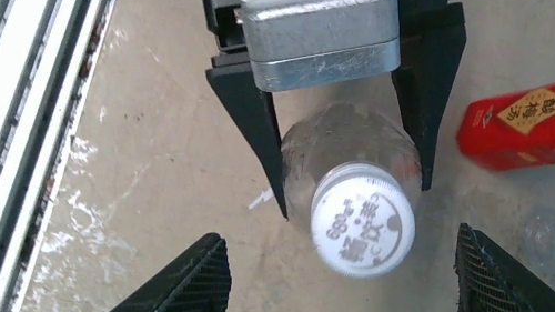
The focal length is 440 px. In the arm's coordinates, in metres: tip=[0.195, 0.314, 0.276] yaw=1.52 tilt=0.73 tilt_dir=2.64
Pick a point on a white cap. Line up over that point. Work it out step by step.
White cap: pixel (361, 212)
Where the gripper would land: (307, 237)
Gap right in the image: about 0.014 m
Gap up in the image: about 0.007 m
Image right, in the arm's axes = (cos(yaw), sin(yaw)) = (cos(1.52), sin(1.52)) = (0.051, 0.999)
Image up, in the arm's axes = (-sin(yaw), cos(yaw)) = (-0.999, 0.051)
Move = gap right * image right + gap up * image up = 0.014 * (0.051, 0.999) + 0.007 * (-0.999, 0.051) = (-0.006, 0.014) m
New position = tip + move = (0.195, 0.314) + (-0.006, 0.014) = (0.189, 0.328) m
Distance to move = sqrt((-0.006)^2 + 0.014^2) = 0.015 m
Lined up before moving (within 0.02 m)? 0.015 < 0.02, so yes
